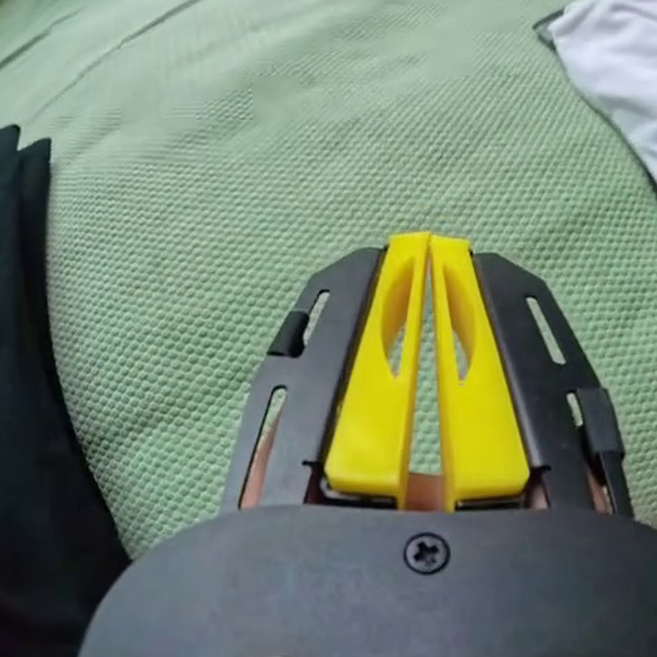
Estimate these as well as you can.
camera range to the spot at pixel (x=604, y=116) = 27.6 centimetres
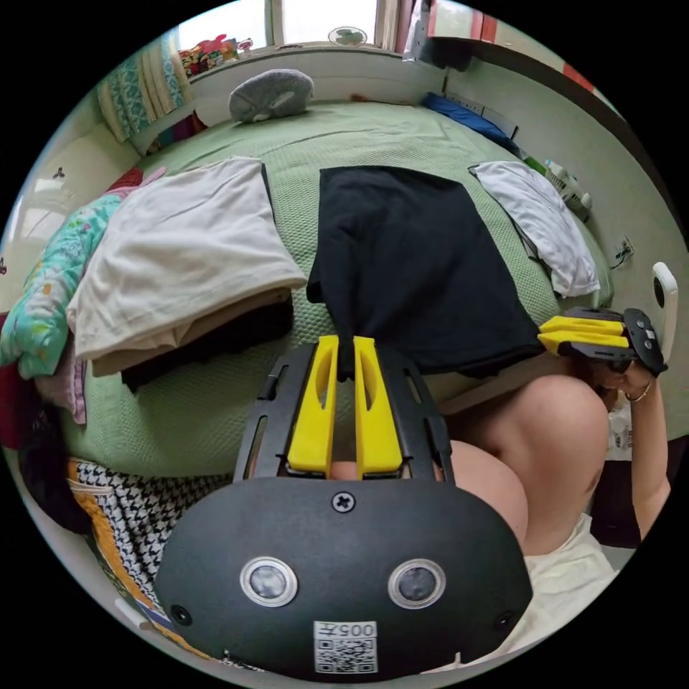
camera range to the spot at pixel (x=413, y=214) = 33.4 centimetres
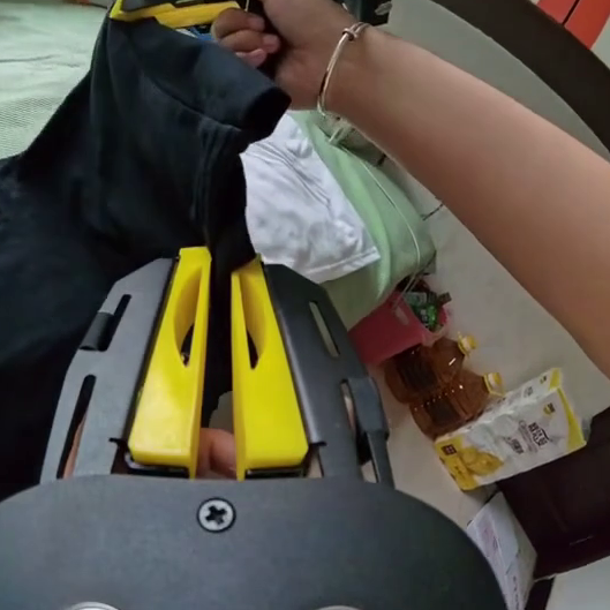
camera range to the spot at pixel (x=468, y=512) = 150.5 centimetres
